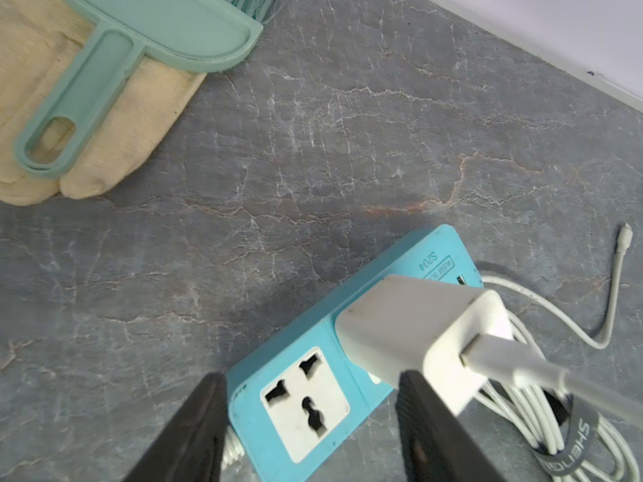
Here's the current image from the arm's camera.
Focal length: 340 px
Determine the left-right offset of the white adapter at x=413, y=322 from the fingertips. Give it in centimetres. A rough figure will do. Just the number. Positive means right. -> 4
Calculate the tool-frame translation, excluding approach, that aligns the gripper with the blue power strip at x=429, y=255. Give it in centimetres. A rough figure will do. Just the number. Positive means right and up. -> (7, -3)
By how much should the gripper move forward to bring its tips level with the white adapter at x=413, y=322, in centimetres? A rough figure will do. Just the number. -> 4
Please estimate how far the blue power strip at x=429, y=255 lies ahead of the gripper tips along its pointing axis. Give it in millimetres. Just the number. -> 98
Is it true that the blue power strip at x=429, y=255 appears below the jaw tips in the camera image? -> no
